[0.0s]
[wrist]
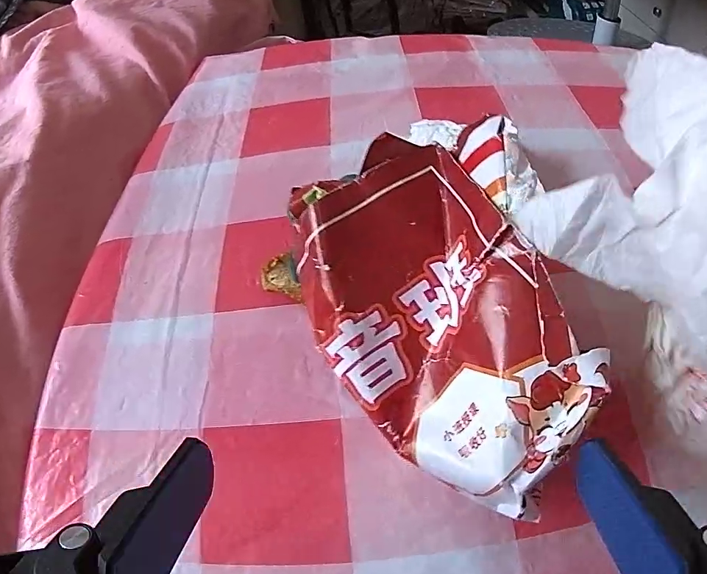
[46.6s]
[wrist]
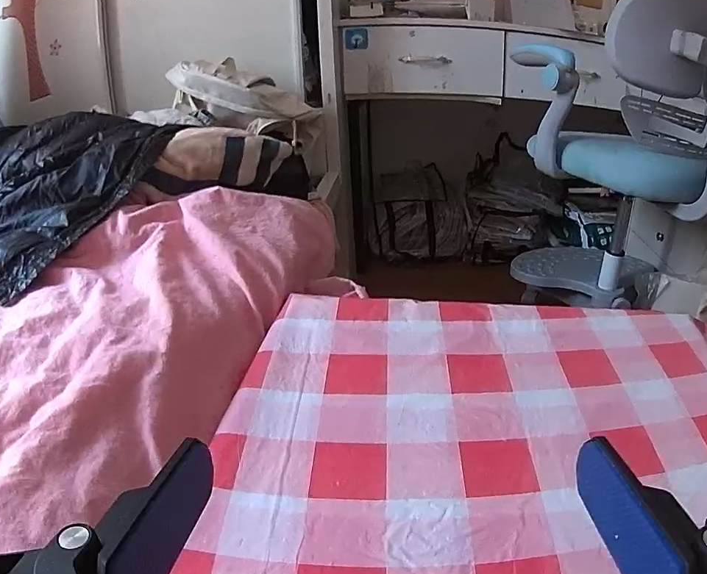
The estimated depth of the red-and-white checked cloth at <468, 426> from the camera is thirty-five centimetres.
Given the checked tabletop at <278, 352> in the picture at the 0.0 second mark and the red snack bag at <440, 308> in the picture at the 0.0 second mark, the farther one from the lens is the checked tabletop.
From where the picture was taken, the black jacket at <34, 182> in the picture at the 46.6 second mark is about sixty-four centimetres away.
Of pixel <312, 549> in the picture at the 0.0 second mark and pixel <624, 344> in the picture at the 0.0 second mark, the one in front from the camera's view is pixel <312, 549> in the picture at the 0.0 second mark.
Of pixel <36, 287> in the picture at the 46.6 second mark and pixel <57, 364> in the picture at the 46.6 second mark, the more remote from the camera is pixel <36, 287> in the picture at the 46.6 second mark.
